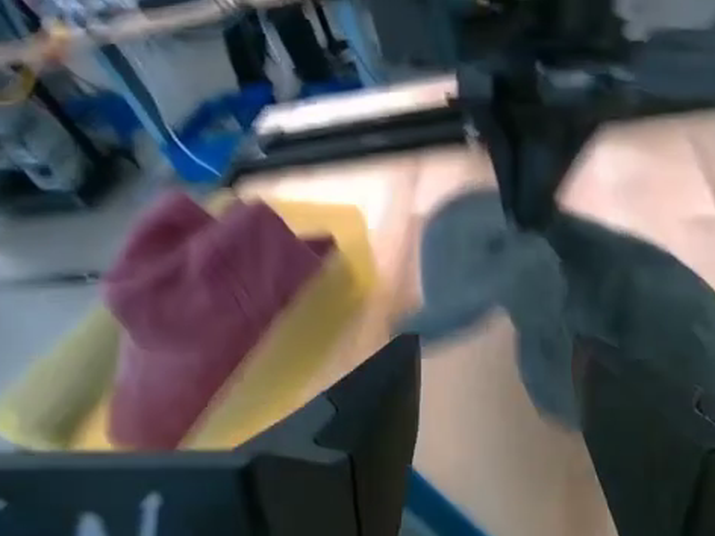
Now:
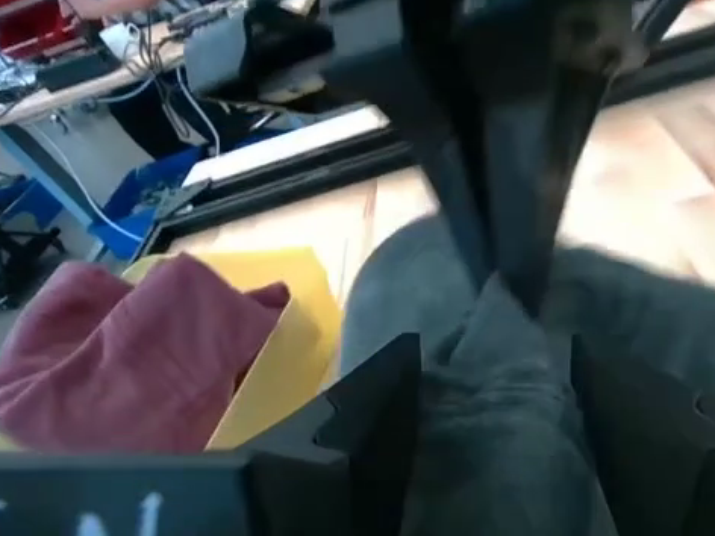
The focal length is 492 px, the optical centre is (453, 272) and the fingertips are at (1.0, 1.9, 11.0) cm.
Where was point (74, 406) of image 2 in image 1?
[167, 306]
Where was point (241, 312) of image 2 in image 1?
[296, 255]
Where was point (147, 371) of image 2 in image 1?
[222, 288]
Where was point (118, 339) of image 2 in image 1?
[203, 260]
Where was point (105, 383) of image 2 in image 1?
[190, 293]
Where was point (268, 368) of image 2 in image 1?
[312, 305]
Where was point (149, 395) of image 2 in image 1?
[221, 307]
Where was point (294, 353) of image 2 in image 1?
[333, 295]
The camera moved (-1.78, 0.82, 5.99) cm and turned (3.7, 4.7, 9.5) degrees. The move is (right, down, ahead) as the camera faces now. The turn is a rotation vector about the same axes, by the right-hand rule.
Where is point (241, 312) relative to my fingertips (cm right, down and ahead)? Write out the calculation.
Same point in image 1: (296, 255)
Lens distortion: small
Corrected for the turn = (296, 255) rotated by (-3.7, -4.7, -9.5) degrees = (252, 317)
Disparity in x = 252 - 241 = 11 px
Pixels from centre = 252 - 453 = -201 px
Depth = (focal length · move right - pixels from centre · move ahead) / disparity = (492 · (-1.78) - (-201) · 5.99) / 11 = (-875.76 - (-1203.99)) / 11 = 328.23 / 11 = 29.8 cm
Right of the camera = (x - centre x) · depth / focal length = (241 - 453) · 29.8 / 492 = -12.8 cm
Down from the camera = (y - centre y) · depth / focal length = (312 - 272) · 29.8 / 492 = 2.4 cm
From the fingertips = (right, down, depth) - fingertips = (-12.8, 2.4, 29.8) - (1.0, 1.9, 11.0) = (-13.8, 0.5, 18.8) cm
Between the fingers? no
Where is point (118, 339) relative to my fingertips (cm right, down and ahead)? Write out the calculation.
Same point in image 1: (203, 260)
Lens distortion: small
Corrected for the turn = (203, 260) rotated by (-3.7, -4.7, -9.5) degrees = (153, 339)
Disparity in x = 153 - 118 = 35 px
Pixels from centre = 153 - 453 = -300 px
Depth = (focal length · move right - pixels from centre · move ahead) / disparity = (492 · (-1.78) - (-300) · 5.99) / 35 = (-875.76 - (-1797)) / 35 = 921.24 / 35 = 26.3 cm
Right of the camera ≈ -18.1 cm
Down from the camera ≈ 3.6 cm
From the fingertips = (right, down, depth) - fingertips = (-18.1, 3.6, 26.3) - (1.0, 1.9, 11.0) = (-19.1, 1.7, 15.3) cm
Between the fingers? no
